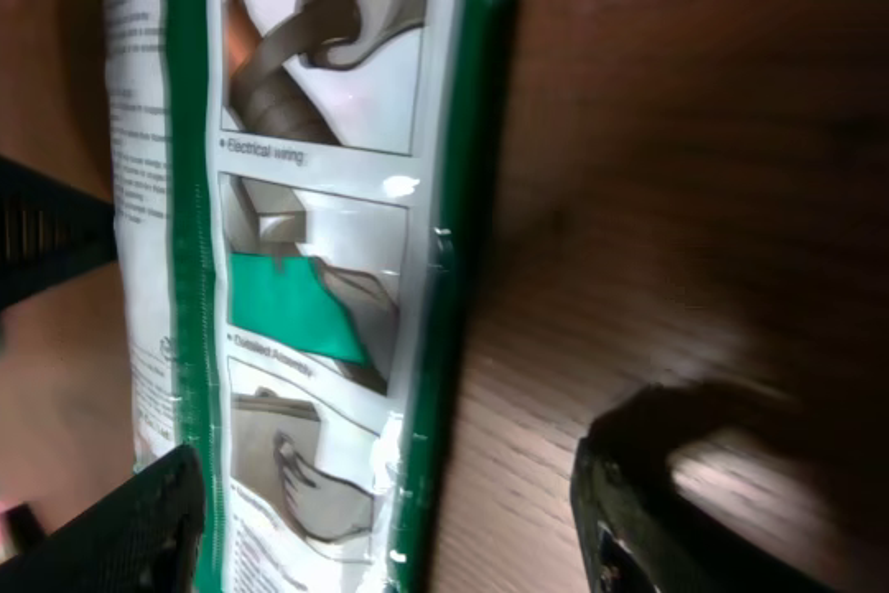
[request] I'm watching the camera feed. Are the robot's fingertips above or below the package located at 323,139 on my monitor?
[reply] below
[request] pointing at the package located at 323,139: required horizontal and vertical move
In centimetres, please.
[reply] left 1.2 and up 5.5
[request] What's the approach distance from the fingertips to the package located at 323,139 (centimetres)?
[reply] 3.6
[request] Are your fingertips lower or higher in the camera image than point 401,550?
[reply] higher
